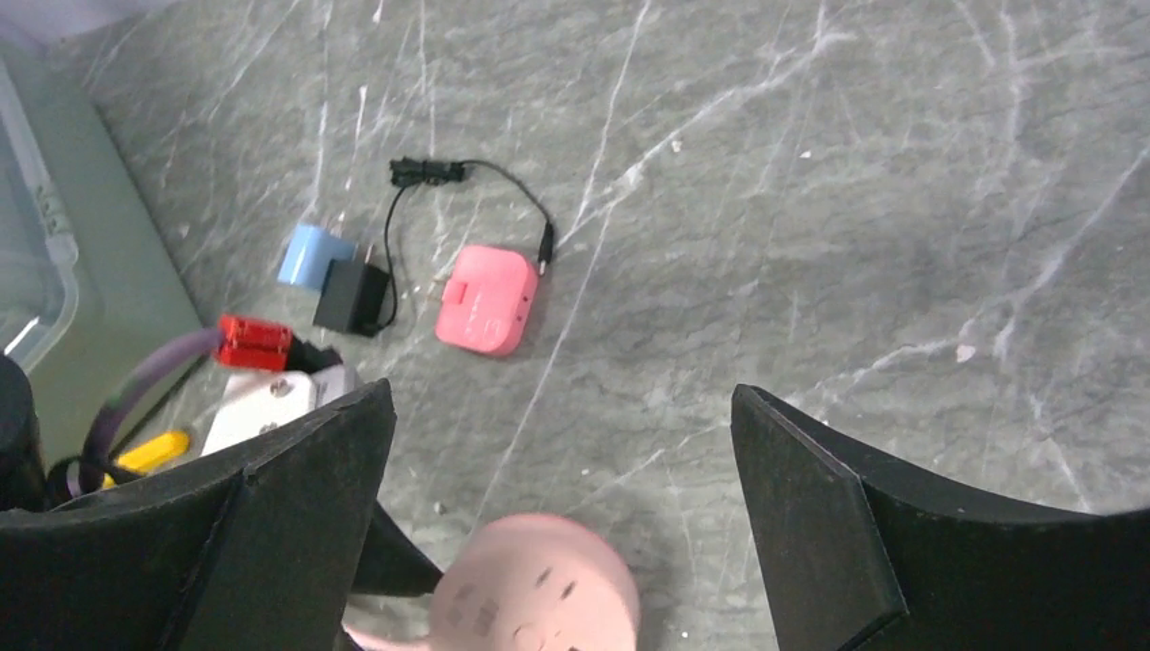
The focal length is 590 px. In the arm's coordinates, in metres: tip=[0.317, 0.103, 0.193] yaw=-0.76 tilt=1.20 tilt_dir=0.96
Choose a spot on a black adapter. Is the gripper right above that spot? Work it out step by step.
Black adapter: at (353, 294)
Where the gripper would land: (703, 452)
Offset right in the picture ≈ -0.221 m
Offset up in the picture ≈ 0.106 m
Picture right, in the arm's axes = (cos(yaw), sin(yaw)) = (cos(-0.76), sin(-0.76)) = (0.725, -0.689)
Picture up, in the arm's axes = (-sin(yaw), cos(yaw)) = (0.689, 0.725)
Move = offset right · picture right + offset up · picture up = -0.221 · (0.725, -0.689) + 0.106 · (0.689, 0.725) = (-0.087, 0.229) m
Target = tip + move = (0.317, 0.103) + (-0.087, 0.229) = (0.230, 0.332) m
Distance to move = √((-0.087)² + 0.229²) = 0.245 m
Lined up (within 0.02 m)? 0.245 ≥ 0.02, so no
